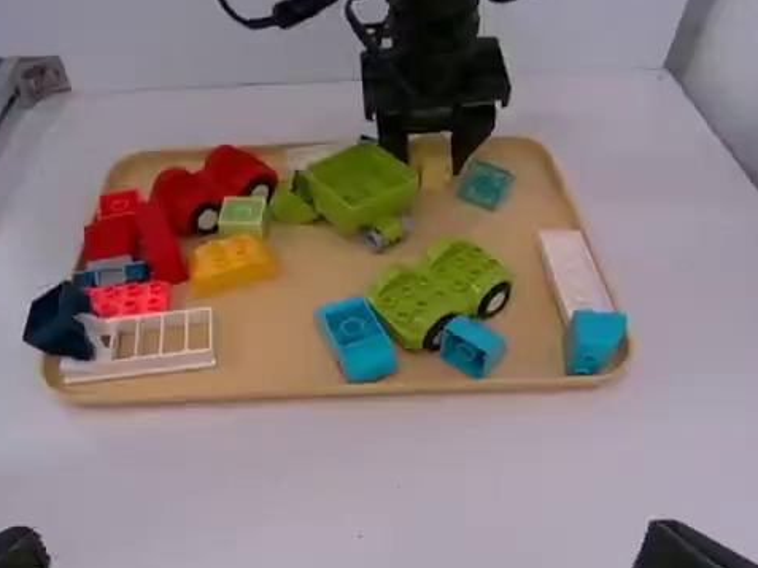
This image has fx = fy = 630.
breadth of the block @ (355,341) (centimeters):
4
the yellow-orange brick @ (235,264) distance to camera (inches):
17
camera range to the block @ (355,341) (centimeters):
39
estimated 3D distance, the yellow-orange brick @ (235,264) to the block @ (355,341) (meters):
0.11
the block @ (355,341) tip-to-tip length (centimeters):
6
